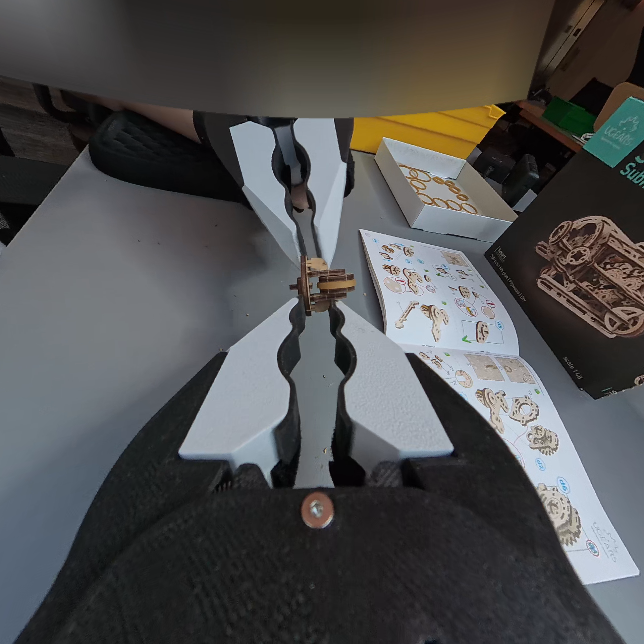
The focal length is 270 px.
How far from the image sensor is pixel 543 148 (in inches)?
71.74

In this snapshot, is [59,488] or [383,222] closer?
[59,488]

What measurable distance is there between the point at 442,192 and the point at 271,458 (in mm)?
499

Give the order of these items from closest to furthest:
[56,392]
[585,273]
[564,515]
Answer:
[56,392] → [564,515] → [585,273]

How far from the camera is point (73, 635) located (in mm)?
37

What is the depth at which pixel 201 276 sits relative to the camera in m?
0.21

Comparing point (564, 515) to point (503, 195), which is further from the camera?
point (503, 195)

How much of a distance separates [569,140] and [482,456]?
2148mm

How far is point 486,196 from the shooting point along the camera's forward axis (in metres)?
0.43

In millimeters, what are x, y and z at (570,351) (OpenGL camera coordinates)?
(241, -29, -262)

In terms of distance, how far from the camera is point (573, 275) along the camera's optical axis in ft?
0.86

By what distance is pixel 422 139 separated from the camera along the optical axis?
1.509ft

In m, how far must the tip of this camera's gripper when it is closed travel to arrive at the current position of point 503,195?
0.55

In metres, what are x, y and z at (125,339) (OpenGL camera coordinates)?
(-0.121, -0.011, -0.167)

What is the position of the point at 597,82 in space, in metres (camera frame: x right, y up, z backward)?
(2.675, 2.326, -2.626)

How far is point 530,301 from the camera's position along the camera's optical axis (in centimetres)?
30.1

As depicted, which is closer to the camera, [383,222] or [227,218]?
[227,218]

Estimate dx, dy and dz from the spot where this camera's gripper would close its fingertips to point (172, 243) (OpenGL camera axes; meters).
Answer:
(-0.122, 0.052, -0.070)

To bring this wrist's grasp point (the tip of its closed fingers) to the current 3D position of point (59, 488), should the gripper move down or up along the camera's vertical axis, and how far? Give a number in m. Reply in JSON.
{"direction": "down", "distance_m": 0.087}

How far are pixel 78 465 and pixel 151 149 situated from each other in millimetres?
272

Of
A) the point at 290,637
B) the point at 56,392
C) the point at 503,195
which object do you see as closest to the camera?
the point at 290,637

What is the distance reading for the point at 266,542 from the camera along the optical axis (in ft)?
0.15

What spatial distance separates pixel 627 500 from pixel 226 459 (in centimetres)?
29.7

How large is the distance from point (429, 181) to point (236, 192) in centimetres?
34.0

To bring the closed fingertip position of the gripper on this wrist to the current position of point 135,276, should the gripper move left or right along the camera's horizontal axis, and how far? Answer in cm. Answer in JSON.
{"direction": "left", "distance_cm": 13.3}

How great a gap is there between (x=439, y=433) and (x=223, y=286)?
18.7 cm

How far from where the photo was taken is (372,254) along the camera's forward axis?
28.1 centimetres
